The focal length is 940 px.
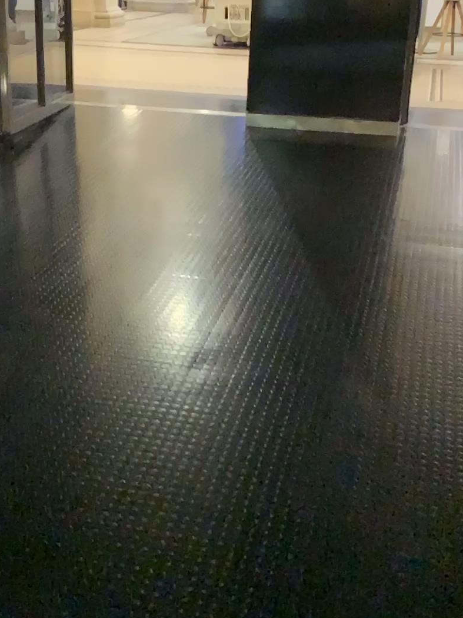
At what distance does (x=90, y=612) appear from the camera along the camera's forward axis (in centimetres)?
208

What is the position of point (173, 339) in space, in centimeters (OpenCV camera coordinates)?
(-20, 11, 330)

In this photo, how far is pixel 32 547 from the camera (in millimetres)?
2280

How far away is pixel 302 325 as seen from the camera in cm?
341

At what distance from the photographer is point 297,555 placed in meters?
2.29

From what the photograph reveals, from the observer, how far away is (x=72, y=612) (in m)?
2.09

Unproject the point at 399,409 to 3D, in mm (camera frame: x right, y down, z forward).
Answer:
(513, 307, 2906)

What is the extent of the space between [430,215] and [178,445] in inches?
89.8

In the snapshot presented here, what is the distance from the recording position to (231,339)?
130 inches

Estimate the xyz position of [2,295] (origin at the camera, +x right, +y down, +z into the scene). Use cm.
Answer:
(-88, -5, 359)

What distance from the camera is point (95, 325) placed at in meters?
3.37

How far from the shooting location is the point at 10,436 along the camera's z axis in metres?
2.71

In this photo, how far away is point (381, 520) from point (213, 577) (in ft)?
1.57

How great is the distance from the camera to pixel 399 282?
12.4 feet
